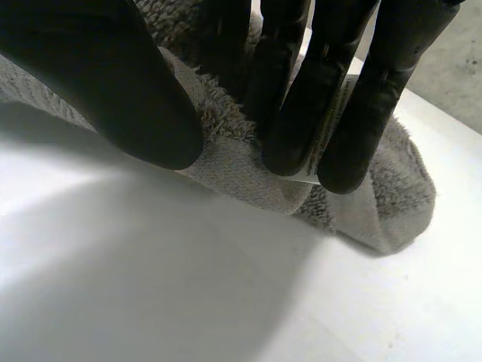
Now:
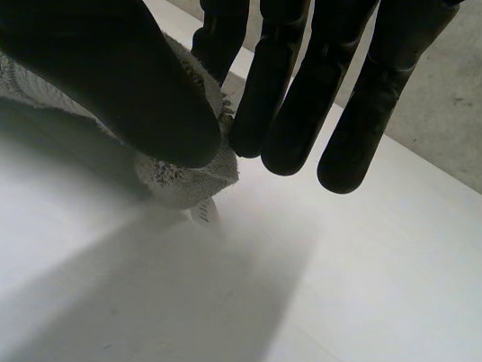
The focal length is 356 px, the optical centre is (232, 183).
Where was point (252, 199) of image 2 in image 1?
[436, 286]
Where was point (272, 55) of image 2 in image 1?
moved
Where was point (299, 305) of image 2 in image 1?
out of view
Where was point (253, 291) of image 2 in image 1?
out of view
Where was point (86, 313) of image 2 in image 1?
out of view
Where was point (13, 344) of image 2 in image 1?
out of view
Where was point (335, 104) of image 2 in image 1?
[458, 121]
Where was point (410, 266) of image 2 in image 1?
out of view
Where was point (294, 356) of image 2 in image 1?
out of view
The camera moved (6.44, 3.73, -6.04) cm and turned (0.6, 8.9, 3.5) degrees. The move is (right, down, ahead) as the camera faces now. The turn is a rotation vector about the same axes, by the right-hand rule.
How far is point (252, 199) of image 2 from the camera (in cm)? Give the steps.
Match in image 1: (436, 286)
Lens distortion: small
Corrected for the turn = (436, 286) rotated by (-0.6, -8.9, -3.5) degrees = (374, 272)
Parallax in x = 374 − 252 = 122 px
Pixels from centre = 374 − 232 = 142 px
Depth = (focal length × move right − pixels from centre × move ahead) ÷ parallax = (356 × 6.44 − 142 × (-6.04)) ÷ 122 = (2292.64 − (-857.68)) ÷ 122 = 3150.32 ÷ 122 = 25.8 cm
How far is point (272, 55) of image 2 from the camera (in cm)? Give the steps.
Match in image 1: it moved, so can't triangulate
Depth by eye ≈ 13.5 cm
